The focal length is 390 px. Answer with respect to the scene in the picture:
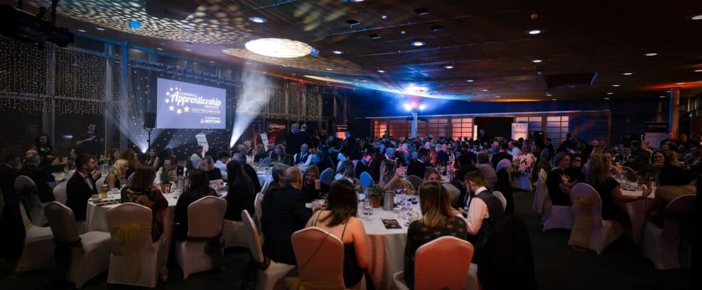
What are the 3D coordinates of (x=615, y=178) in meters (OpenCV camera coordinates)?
(4.47, 0.56, 6.59)

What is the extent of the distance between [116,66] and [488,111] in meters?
17.0

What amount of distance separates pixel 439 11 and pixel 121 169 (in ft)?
16.2

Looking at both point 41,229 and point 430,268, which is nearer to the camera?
point 430,268

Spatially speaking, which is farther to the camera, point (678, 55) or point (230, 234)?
point (678, 55)

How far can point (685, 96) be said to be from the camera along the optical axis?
52.5 feet

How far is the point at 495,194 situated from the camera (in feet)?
14.4

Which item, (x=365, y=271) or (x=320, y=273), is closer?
(x=320, y=273)

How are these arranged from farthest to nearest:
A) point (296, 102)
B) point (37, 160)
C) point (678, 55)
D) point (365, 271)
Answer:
point (296, 102)
point (678, 55)
point (37, 160)
point (365, 271)

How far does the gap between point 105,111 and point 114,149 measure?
1.10 m

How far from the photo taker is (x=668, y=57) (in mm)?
7652

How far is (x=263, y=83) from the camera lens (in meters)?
14.6

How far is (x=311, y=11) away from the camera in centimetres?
504

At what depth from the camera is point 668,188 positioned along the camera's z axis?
4520 millimetres

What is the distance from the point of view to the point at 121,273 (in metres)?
3.92

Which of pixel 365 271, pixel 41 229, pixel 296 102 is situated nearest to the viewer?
pixel 365 271

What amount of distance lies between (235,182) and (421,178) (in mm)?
3302

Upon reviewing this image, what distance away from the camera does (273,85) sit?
15.0 m

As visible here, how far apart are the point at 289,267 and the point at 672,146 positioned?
10.4 m

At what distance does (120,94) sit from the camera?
956 centimetres

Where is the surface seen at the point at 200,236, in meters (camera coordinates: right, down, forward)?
(-1.61, 0.99, 4.19)

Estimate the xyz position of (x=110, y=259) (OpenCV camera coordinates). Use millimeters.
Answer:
(-2615, 1246, 4246)

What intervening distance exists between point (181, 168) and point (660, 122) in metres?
15.9
